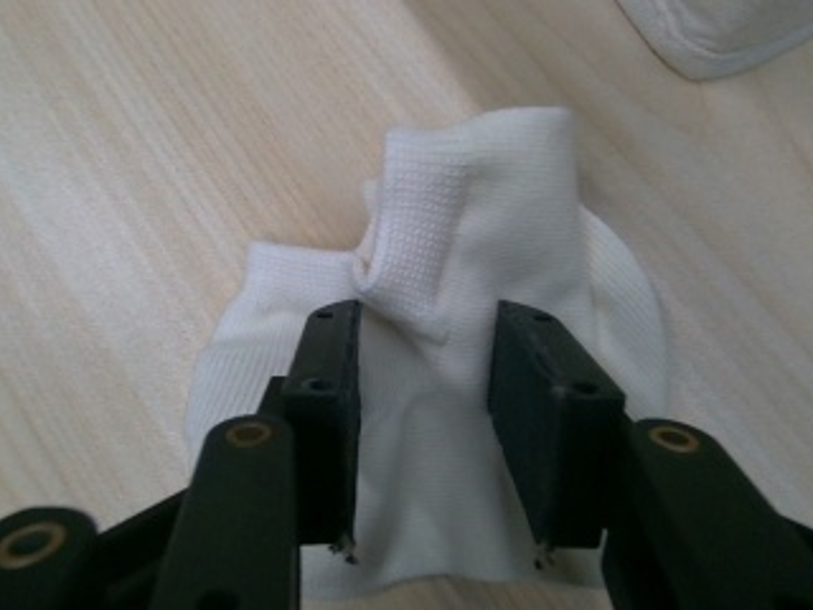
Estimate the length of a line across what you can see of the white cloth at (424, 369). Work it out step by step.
True span ≈ 8.5 cm
Endpoints: (410, 131), (436, 573)
Span in pixels = √((436 − 410)² + (573 − 131)²) = 443 px
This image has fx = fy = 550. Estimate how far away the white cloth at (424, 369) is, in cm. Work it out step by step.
Depth = focal length × true span ÷ span in pixels = 550 × 8.5 ÷ 443 = 10.6 cm
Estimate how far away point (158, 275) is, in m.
0.120
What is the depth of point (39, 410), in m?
0.119
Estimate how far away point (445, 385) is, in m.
0.095
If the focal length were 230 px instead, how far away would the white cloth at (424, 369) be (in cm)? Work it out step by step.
Depth = focal length × true span ÷ span in pixels = 230 × 8.5 ÷ 443 = 4.4 cm
